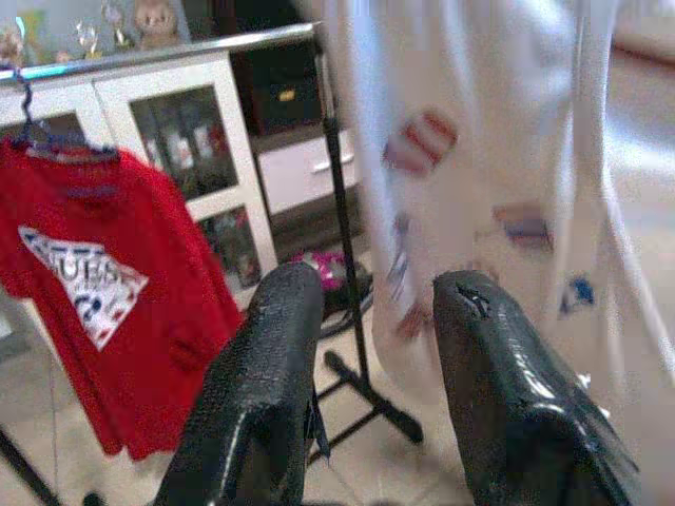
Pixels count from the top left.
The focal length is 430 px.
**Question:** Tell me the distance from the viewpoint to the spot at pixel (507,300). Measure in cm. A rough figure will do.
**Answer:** 8 centimetres.

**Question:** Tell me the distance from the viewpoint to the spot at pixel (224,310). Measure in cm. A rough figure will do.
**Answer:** 67 centimetres.

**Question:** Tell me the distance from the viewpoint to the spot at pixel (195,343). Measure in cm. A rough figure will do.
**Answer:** 67 centimetres.

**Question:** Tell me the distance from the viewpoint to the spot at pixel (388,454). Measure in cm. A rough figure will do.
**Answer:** 96 centimetres.

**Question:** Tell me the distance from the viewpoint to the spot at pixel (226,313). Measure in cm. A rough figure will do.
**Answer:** 67 centimetres.

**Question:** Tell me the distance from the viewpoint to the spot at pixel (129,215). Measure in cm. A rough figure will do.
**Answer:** 57 centimetres.

